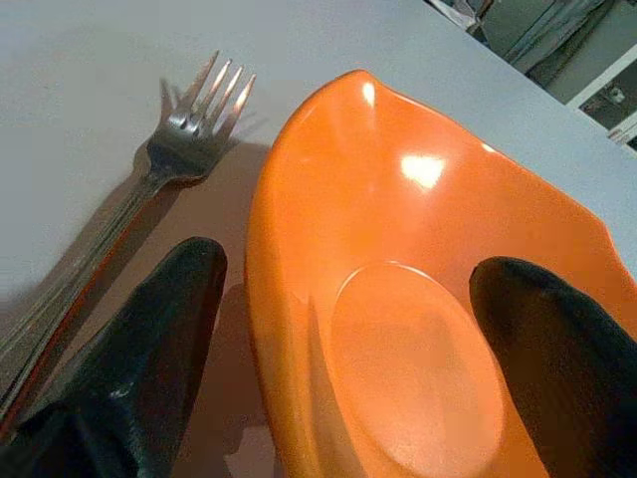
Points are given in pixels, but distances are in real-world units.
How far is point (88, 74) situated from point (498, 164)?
0.17 m

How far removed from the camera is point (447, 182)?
0.19 m

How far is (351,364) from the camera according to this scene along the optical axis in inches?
5.60

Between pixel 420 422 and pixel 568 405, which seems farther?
pixel 420 422

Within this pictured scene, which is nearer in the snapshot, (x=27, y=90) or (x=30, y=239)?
(x=30, y=239)

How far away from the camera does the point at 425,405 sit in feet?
0.48

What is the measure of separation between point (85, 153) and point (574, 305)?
0.450 feet

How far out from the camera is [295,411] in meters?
0.07

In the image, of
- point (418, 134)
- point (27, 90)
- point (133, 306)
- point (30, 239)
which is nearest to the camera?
point (133, 306)

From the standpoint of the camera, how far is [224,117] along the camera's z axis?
0.550ft

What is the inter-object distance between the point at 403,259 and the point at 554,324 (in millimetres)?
111

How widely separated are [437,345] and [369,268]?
4.2 centimetres

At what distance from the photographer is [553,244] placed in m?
0.19

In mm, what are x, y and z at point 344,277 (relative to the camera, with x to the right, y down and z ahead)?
(9, 16, 163)

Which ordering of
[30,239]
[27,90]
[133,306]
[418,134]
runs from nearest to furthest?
[133,306] → [30,239] → [27,90] → [418,134]

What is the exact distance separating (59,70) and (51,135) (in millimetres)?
31

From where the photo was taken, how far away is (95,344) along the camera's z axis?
0.06 meters

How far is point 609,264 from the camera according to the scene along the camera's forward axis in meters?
0.18

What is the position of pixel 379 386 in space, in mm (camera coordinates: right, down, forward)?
(21, 53, 142)

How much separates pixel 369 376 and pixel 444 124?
0.11m

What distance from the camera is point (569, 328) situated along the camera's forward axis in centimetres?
7.2

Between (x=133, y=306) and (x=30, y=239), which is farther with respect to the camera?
(x=30, y=239)

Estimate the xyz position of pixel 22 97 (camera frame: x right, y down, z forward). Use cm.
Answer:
(-9.4, -4.4, 12.6)
